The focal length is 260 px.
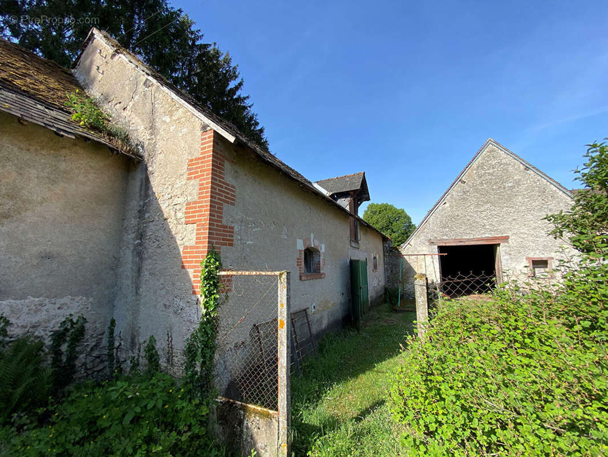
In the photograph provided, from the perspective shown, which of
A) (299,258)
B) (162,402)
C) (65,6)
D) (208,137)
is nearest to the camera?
(162,402)

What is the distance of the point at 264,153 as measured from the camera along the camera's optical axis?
5281 millimetres

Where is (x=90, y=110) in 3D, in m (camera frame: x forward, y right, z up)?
(4.48, -3.76, 2.07)

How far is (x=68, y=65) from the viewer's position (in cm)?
954

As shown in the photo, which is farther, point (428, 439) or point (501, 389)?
point (428, 439)

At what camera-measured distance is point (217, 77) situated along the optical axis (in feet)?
42.9

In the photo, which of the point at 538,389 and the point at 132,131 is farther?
the point at 132,131

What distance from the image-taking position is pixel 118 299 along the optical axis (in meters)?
4.30

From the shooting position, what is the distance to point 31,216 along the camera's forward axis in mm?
3529

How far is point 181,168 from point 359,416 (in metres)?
4.45

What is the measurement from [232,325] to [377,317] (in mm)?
8010

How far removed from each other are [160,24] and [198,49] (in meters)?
1.96

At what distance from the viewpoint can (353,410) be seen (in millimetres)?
3586

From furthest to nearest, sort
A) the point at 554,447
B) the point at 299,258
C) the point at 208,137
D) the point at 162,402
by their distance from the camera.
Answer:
the point at 299,258 → the point at 208,137 → the point at 162,402 → the point at 554,447

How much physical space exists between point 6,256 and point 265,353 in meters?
3.83

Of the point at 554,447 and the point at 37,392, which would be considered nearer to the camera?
the point at 554,447

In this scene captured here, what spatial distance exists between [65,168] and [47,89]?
7.10 ft

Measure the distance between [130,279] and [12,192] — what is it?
1.85 metres

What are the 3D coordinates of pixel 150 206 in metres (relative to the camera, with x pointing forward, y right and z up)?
(4.21, -2.54, 0.36)

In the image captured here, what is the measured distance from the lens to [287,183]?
18.8 feet

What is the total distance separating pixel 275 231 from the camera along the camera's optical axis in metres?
5.14

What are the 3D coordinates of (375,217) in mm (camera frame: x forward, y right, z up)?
(32125, 9016, 1401)

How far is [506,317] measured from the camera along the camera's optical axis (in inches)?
103
